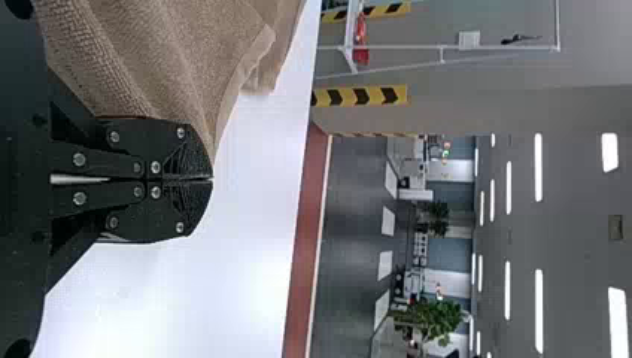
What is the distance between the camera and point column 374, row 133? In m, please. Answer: 2.84 metres
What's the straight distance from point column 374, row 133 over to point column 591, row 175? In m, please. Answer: 2.85 metres
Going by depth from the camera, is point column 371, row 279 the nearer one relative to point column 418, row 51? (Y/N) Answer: N
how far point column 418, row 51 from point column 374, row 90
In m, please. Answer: 0.37 metres
